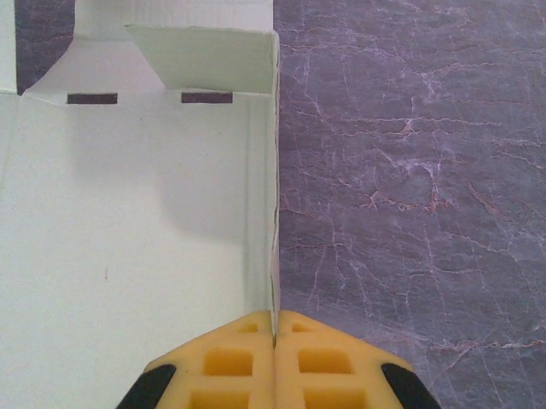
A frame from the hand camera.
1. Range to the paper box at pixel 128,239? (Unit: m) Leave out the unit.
0.118
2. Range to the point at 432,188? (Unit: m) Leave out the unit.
0.173
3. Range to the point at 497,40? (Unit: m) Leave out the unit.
0.239
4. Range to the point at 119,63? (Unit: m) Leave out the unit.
0.144
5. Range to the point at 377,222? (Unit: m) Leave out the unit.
0.160
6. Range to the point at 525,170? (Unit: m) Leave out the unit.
0.184
